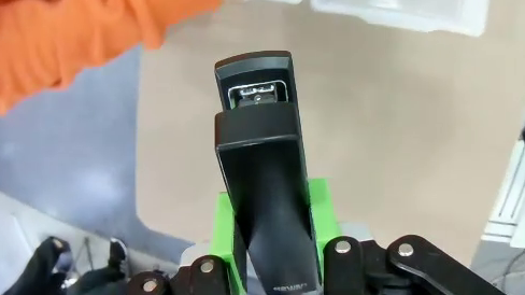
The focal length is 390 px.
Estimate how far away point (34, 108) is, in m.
1.84
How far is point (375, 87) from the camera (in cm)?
53.2
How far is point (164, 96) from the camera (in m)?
0.61
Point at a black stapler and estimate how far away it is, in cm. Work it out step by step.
Location: (261, 164)
Edges: (225, 182), (306, 171)
Size in the image = √((306 - 225)² + (182 - 171)²) = 82 px
Real size ≈ 2.6 cm
Depth = focal length × real size / size in the image = 390 × 2.6 / 82 = 12.4 cm
